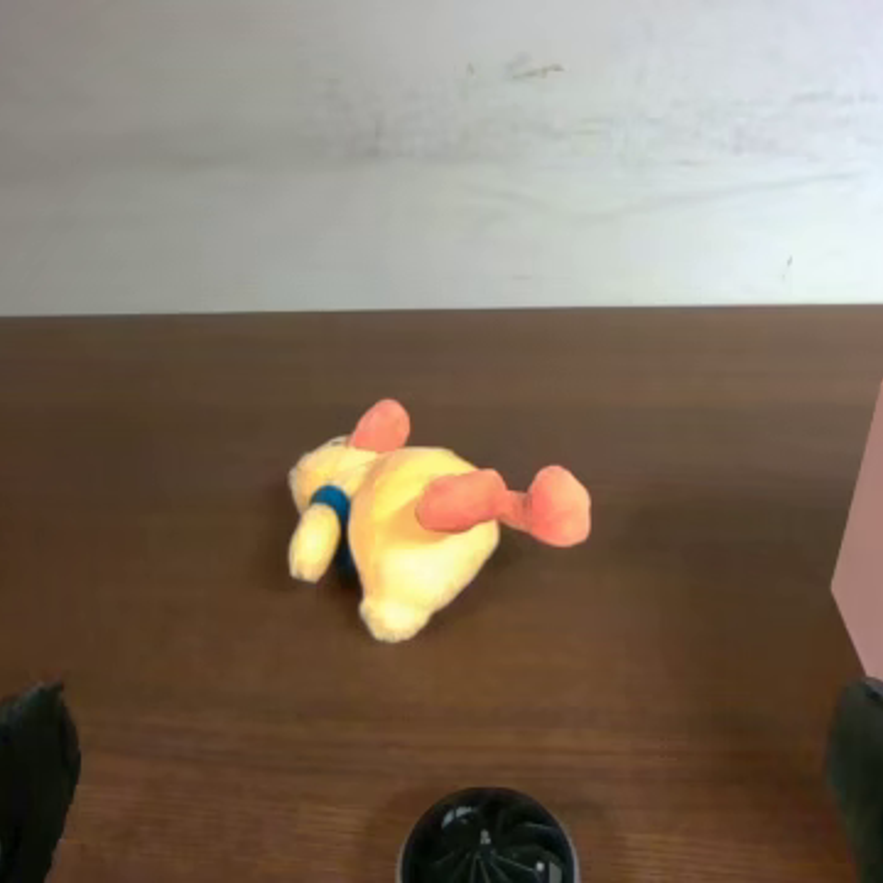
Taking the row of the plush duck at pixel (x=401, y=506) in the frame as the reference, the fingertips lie below it.
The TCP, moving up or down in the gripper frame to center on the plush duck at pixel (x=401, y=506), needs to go 9 cm down.
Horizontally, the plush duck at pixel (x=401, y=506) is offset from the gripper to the left.
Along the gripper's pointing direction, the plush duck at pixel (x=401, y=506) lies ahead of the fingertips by 20 cm.
